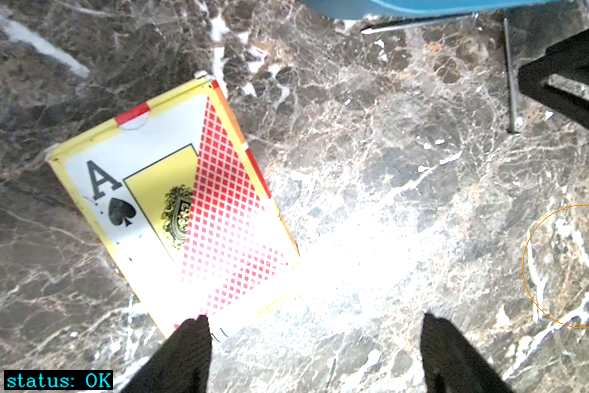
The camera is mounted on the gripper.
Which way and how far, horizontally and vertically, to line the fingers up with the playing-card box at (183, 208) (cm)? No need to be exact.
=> left: 6 centimeters; up: 1 centimeter
